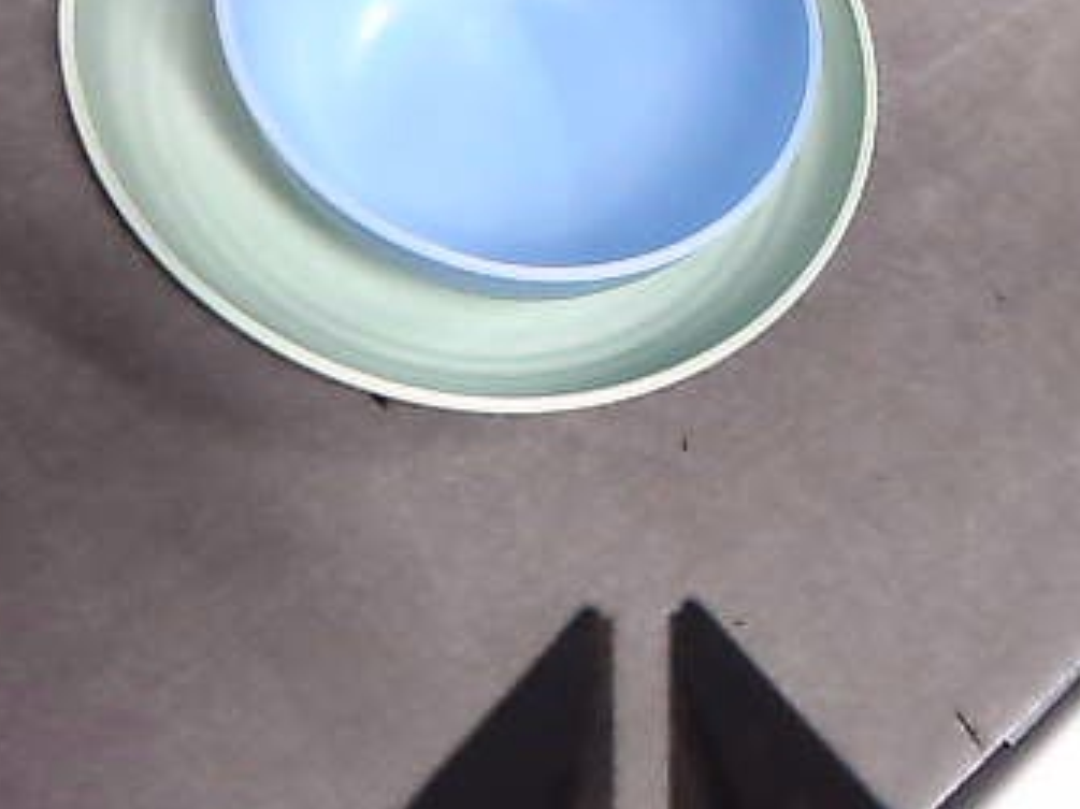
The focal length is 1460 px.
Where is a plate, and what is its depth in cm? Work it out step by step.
Location: (201, 185)
Edges: (59, 61), (872, 61)
Size in pixels = 872 - 59 = 813 px
Physical size ≈ 20.2 cm
Distance from the camera = focal length × physical size / size in pixels = 1460 × 20.2 / 813 = 36.3 cm
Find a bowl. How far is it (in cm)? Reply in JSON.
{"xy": [514, 14], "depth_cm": 38.8}
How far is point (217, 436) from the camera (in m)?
0.332
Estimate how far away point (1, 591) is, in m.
0.308
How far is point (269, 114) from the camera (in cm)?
33.4
